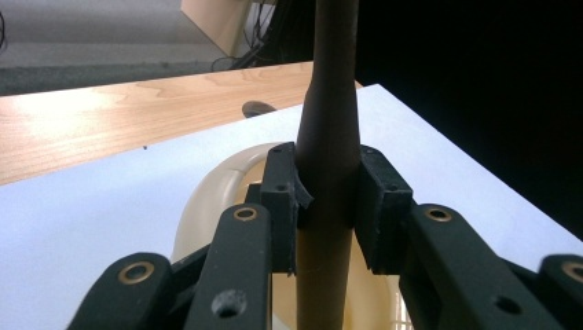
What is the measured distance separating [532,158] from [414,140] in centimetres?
78.9

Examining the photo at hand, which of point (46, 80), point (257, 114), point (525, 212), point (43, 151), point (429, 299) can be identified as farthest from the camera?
point (46, 80)

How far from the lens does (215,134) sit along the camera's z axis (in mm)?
261

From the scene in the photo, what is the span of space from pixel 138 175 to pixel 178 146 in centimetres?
4.2

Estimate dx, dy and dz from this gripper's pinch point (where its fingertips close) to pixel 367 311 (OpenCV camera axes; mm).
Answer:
(26, 66, 26)

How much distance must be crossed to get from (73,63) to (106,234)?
4.695 feet

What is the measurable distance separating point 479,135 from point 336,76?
44.17 inches

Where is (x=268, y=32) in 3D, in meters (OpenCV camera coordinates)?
(-0.105, -0.614, 1.375)

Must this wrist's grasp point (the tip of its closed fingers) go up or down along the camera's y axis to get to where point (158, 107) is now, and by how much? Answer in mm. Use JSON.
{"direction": "up", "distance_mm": 57}

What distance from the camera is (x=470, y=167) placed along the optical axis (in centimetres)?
41.6

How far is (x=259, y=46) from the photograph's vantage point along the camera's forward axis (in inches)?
55.51

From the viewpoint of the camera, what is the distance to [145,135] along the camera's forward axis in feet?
0.84

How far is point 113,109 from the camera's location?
0.860ft

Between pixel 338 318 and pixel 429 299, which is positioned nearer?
pixel 429 299

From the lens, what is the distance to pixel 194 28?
1.86m

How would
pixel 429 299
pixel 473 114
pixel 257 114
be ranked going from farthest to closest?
pixel 473 114
pixel 257 114
pixel 429 299

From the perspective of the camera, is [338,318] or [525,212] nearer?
[338,318]

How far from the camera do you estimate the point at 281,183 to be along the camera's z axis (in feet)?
0.27

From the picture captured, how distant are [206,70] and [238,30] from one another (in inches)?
13.12

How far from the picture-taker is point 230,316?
0.165ft

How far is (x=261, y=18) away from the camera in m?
1.74

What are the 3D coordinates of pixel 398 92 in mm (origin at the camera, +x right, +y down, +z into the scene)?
(415, -283, 1162)

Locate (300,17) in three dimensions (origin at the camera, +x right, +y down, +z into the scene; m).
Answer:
(0.039, -0.660, 1.326)

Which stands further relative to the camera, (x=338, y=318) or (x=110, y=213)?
(x=110, y=213)

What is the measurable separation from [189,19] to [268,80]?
71.80 inches

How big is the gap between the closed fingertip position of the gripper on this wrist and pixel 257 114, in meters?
0.24

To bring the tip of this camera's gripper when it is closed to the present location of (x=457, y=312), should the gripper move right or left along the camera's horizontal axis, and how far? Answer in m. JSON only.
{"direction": "right", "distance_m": 0.019}
